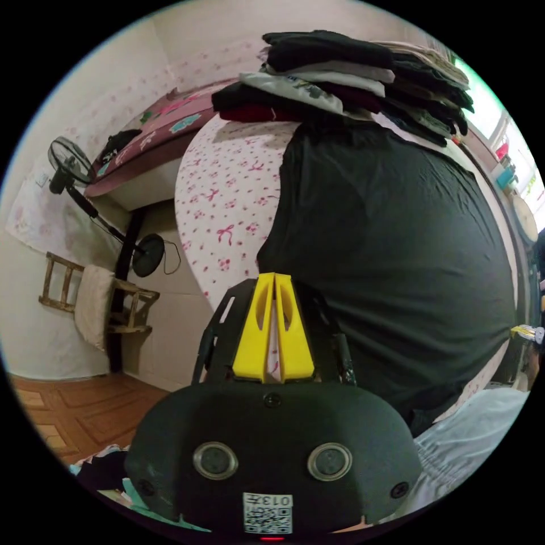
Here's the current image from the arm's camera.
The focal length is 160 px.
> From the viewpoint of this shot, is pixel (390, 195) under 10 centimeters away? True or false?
False
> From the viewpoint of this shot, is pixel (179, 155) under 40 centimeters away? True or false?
False
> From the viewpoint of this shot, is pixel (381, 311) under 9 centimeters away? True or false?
False
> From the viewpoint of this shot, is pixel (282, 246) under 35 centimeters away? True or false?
True
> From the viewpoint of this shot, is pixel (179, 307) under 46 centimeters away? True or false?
False
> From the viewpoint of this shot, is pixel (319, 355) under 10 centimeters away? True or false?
True
